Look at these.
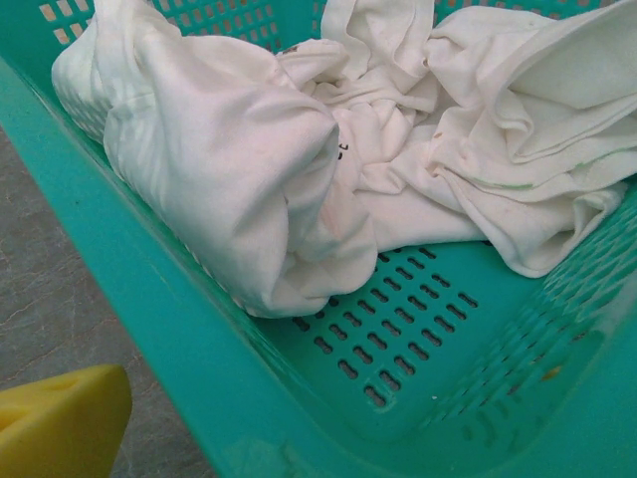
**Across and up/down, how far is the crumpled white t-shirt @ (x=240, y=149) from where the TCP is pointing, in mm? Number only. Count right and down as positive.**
-26, -44

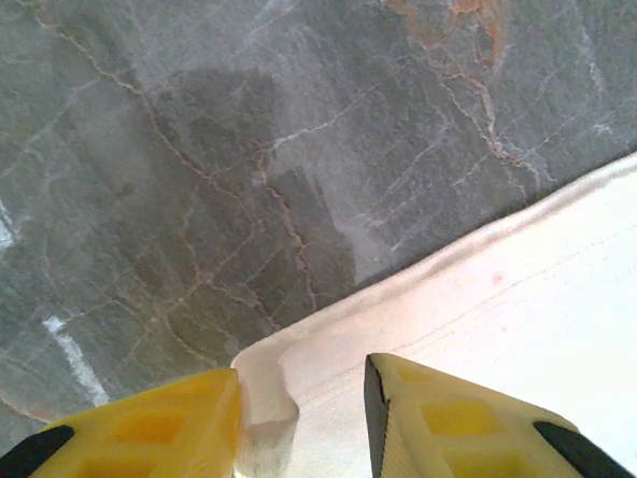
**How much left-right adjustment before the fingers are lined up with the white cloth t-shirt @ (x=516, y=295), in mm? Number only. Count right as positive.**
+60

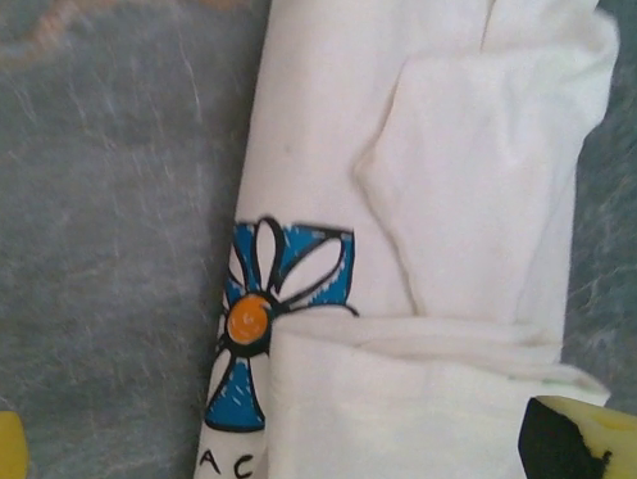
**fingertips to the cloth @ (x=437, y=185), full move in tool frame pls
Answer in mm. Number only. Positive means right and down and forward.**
+68, -2, +126

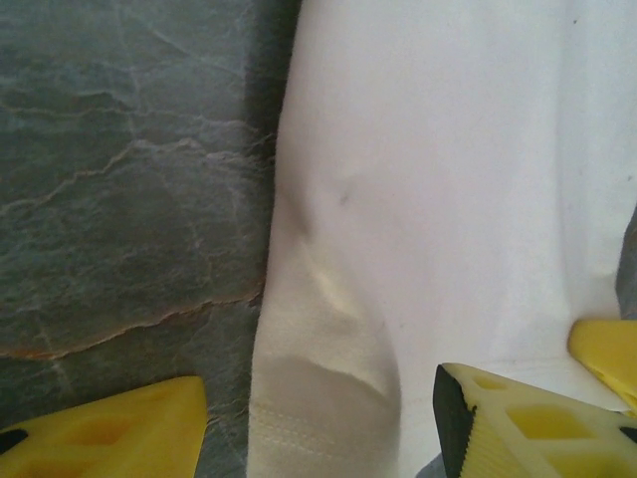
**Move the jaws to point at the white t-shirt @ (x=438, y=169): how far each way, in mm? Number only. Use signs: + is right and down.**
+35, -40

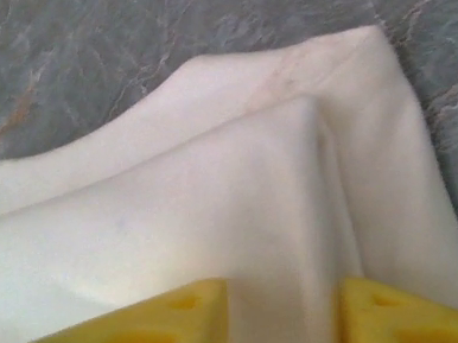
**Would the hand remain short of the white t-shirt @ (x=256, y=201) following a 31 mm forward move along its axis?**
Nope.

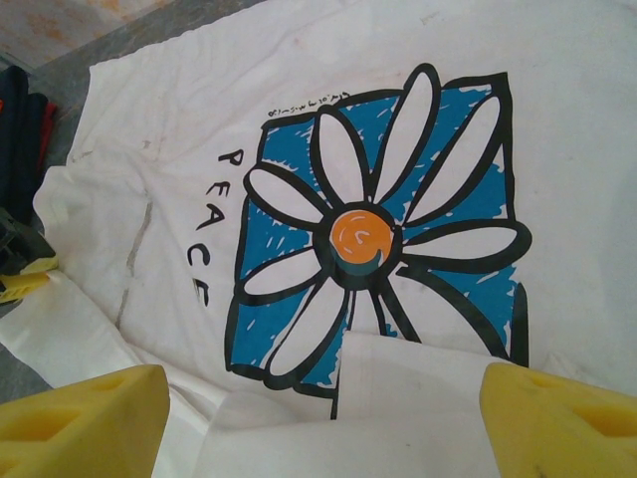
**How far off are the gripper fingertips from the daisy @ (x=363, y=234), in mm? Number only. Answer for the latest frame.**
172

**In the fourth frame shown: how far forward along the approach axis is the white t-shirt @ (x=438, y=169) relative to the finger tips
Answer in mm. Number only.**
45

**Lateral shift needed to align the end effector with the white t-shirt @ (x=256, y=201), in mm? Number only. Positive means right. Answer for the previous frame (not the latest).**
-6

